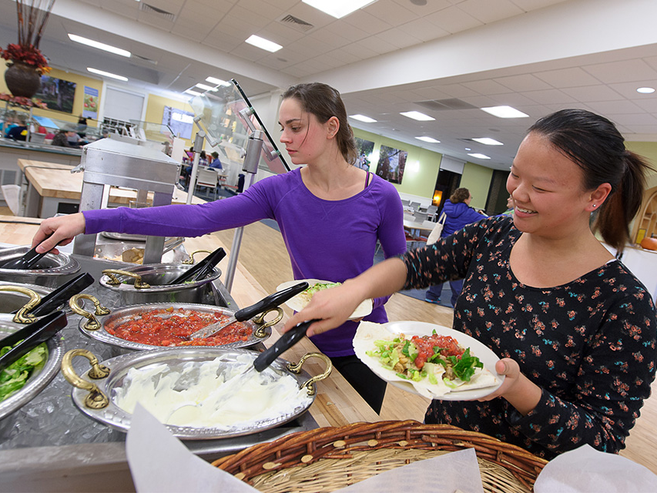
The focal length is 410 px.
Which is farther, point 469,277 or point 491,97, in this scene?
point 491,97

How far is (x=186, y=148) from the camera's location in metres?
17.0

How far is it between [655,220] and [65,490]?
1258 centimetres

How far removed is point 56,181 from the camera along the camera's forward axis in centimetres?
367

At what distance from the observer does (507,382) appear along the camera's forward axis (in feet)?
2.38

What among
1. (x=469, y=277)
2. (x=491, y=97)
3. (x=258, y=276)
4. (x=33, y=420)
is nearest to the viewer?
(x=33, y=420)

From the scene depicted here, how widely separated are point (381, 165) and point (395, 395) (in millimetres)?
13136

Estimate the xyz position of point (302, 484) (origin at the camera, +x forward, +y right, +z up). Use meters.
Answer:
(0.60, -0.04, -0.35)

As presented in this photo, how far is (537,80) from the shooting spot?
527cm

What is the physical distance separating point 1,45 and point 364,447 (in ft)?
57.9

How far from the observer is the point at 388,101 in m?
8.54

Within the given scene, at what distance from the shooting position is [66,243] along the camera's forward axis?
3.93 feet

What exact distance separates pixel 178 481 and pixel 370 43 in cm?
722

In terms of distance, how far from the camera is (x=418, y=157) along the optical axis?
636 inches

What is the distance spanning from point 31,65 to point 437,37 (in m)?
5.04

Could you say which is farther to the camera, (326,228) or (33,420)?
(326,228)

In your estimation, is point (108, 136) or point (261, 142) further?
point (108, 136)

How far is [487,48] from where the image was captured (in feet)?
16.9

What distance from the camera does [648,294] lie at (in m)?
0.81

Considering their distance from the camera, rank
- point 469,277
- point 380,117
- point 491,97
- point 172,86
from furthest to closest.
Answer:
point 172,86, point 380,117, point 491,97, point 469,277

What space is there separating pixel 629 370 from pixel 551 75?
533 cm

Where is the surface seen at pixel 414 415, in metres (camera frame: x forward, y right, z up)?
(2.70, 0.58, -1.13)

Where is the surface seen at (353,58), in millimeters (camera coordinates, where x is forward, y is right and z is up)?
(7766, 479, 3592)
